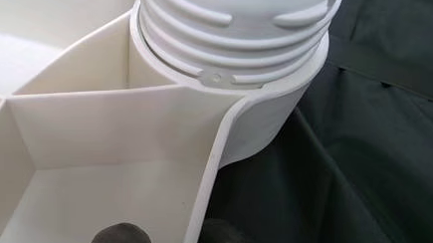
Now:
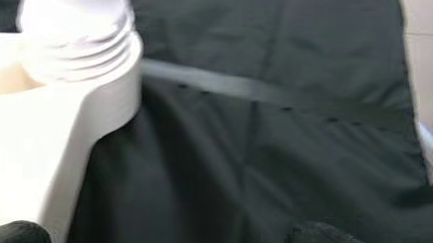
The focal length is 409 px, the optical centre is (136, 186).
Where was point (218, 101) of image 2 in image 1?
hidden
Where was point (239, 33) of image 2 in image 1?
hidden
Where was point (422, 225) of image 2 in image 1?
out of view
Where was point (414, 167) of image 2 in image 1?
out of view
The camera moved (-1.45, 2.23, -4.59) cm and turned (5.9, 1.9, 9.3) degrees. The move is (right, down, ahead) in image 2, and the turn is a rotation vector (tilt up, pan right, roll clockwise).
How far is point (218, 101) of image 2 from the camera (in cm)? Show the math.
In image 1: hidden, so can't triangulate
Estimated depth ≈ 23.7 cm
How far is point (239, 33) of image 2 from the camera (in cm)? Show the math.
In image 1: hidden, so can't triangulate
Estimated depth ≈ 27.5 cm
